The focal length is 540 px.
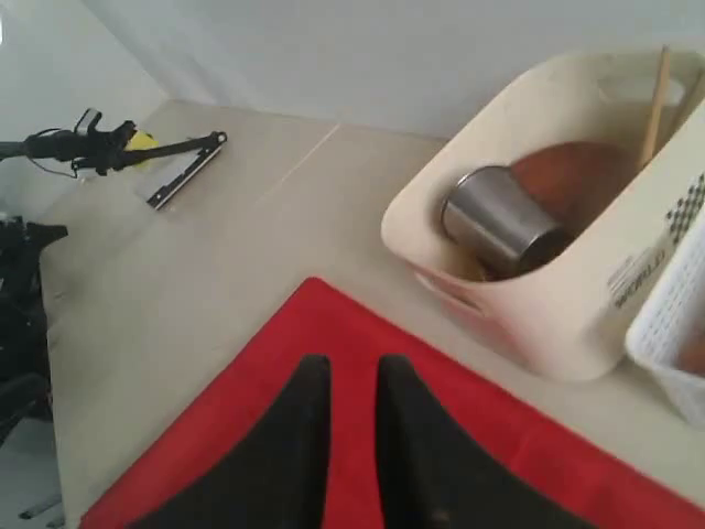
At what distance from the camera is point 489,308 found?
0.383 metres

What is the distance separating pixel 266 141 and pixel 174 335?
1.658 feet

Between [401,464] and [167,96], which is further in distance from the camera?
[167,96]

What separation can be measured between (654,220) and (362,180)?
0.501 meters

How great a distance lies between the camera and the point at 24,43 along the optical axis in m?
1.483

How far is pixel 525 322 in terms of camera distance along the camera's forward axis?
387 mm

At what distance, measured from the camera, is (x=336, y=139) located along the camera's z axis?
3.218ft

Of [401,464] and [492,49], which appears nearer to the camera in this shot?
[401,464]

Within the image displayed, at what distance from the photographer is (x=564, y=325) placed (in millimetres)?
378

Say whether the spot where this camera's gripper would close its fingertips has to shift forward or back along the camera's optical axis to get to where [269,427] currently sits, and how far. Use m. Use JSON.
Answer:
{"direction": "back", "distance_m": 0.035}

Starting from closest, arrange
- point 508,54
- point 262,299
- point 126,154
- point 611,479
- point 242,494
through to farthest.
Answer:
point 242,494
point 611,479
point 508,54
point 262,299
point 126,154

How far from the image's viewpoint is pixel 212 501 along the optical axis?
2.57 inches

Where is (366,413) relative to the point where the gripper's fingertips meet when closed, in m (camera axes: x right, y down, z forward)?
(0.013, 0.126, 0.388)

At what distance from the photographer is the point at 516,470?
1.299 ft

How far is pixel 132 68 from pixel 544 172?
5.010 ft

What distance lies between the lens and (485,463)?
7.6cm

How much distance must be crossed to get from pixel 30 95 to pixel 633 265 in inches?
64.49

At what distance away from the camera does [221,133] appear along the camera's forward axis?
4.240 feet

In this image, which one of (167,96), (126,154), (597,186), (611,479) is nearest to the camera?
(611,479)

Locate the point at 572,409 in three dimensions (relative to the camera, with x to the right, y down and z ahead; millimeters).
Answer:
(166, 124, 409)

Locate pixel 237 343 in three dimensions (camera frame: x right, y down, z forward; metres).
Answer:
(-0.146, 0.130, 0.703)

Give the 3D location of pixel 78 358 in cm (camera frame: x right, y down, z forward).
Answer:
(-45.7, 19.5, 92.2)

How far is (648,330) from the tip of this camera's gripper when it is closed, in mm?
263

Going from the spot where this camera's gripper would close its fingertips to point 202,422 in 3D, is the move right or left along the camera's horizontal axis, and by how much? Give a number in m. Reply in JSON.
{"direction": "left", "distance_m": 0.172}

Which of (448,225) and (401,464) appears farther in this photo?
(448,225)

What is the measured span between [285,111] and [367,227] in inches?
21.38

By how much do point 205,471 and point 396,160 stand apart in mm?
496
